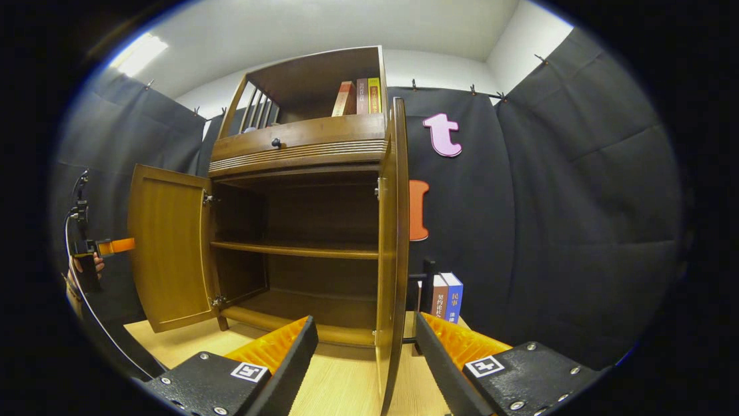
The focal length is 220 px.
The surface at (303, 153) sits 42.8 centimetres from the camera.
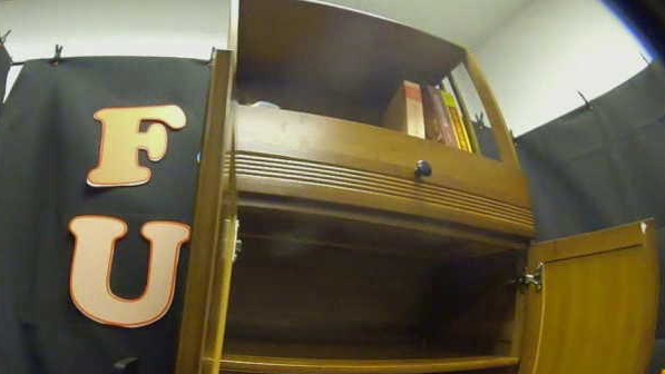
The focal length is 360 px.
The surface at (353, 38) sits 86.2 centimetres from the camera.
